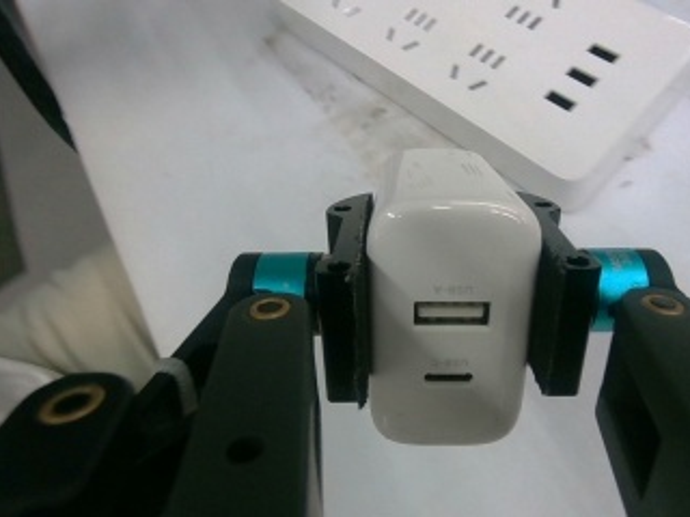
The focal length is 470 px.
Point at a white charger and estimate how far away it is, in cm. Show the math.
Location: (453, 246)
Opposite edges: (371, 296), (531, 296)
Size in the image = 531 − 371 = 160 px
Real size ≈ 3.2 cm
Depth = focal length × real size ÷ size in the image = 470 × 3.2 ÷ 160 = 9.4 cm
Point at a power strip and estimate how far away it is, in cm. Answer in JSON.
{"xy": [540, 78], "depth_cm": 19.8}
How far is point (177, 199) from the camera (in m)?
0.266
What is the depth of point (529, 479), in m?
0.177
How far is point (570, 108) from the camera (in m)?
0.191
